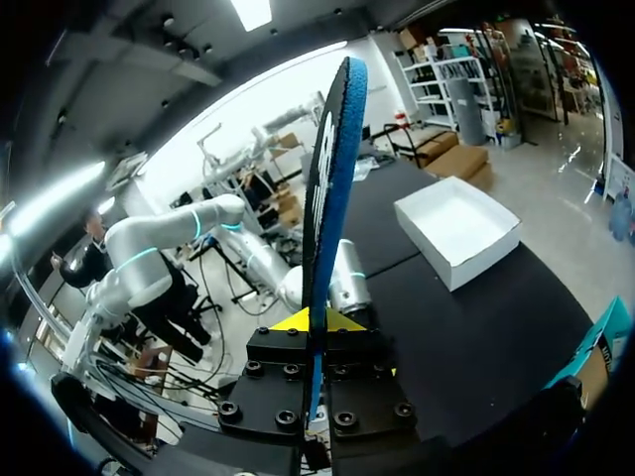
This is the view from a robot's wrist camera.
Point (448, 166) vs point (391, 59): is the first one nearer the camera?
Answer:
yep
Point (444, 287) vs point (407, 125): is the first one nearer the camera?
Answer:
yep
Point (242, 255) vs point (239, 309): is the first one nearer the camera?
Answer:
yep
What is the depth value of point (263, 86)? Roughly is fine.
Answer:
That's 3.6 m.
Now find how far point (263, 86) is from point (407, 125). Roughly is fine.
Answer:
Approximately 3.4 m.
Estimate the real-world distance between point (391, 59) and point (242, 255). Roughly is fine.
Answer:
Estimated: 5.2 m.
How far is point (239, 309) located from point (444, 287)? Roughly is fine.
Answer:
Around 2.1 m.
